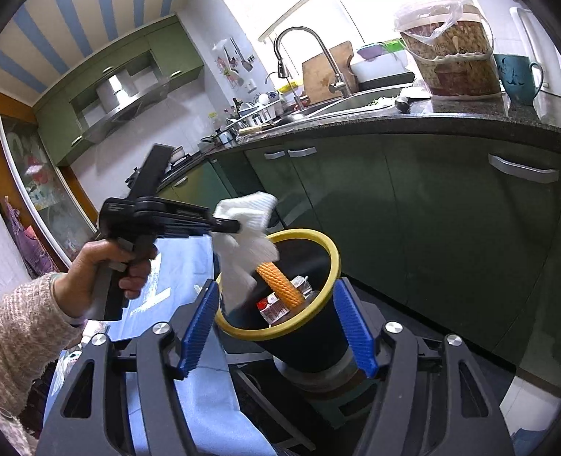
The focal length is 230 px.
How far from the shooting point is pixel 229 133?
159.9 cm

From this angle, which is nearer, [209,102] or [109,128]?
[109,128]

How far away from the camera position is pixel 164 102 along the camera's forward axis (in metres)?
1.89

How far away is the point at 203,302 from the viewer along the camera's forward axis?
0.305 feet

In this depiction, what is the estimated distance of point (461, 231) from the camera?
0.36 metres

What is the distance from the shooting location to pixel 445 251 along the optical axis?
17.22 inches

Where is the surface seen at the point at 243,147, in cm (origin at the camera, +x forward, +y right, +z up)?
(101.4, -17.3, 38.3)

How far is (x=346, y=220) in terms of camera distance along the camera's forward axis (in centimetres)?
74.4

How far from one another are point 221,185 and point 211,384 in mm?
1850

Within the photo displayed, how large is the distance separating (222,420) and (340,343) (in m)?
0.29

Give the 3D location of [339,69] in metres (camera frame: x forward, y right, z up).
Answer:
(0.773, 0.259, 0.679)

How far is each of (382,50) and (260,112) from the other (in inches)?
34.95

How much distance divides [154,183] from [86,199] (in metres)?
2.36

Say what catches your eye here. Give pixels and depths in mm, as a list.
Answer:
- towel (247, 229): 307 mm

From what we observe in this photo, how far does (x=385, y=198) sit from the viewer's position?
52.0 centimetres

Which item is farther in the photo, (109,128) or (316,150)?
(109,128)

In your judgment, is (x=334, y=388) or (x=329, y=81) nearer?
(x=334, y=388)

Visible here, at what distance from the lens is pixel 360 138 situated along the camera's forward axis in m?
0.46
